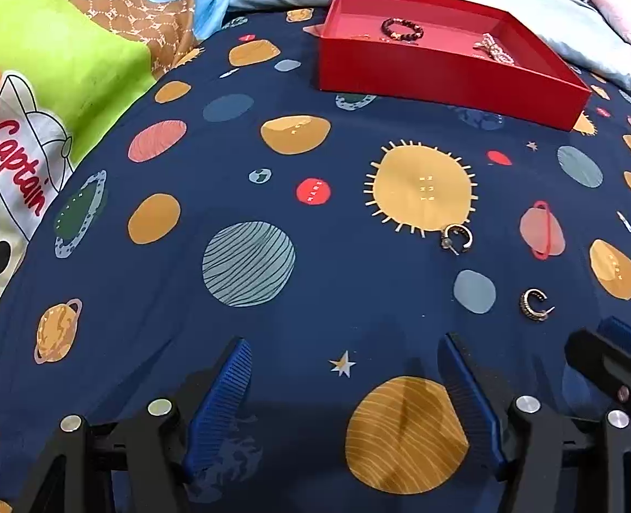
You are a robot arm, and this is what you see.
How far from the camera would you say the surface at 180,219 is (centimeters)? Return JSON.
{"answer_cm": 18.2}
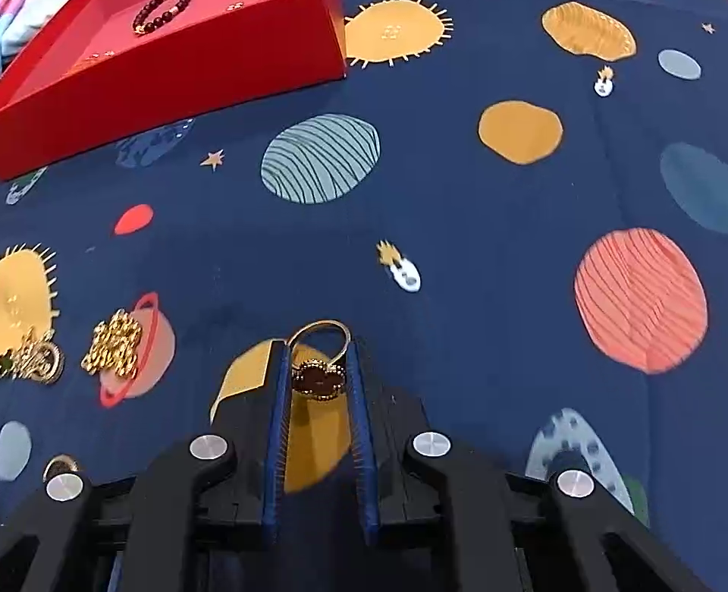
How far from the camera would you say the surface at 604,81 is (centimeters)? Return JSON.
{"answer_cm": 17.3}
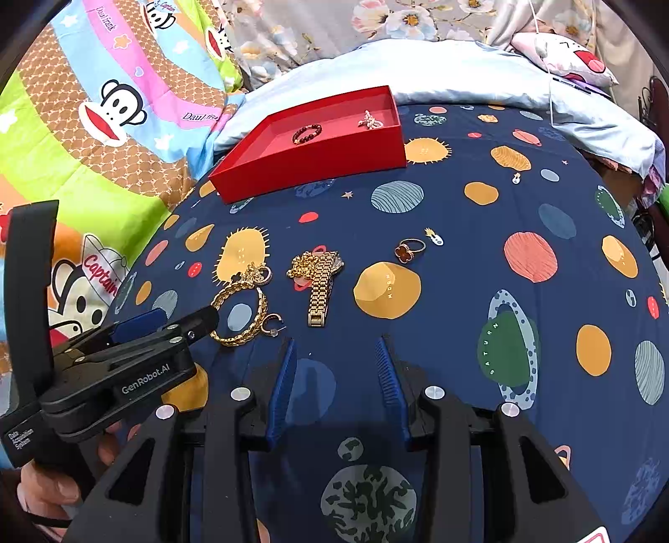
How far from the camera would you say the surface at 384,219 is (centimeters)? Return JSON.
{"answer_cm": 21.5}
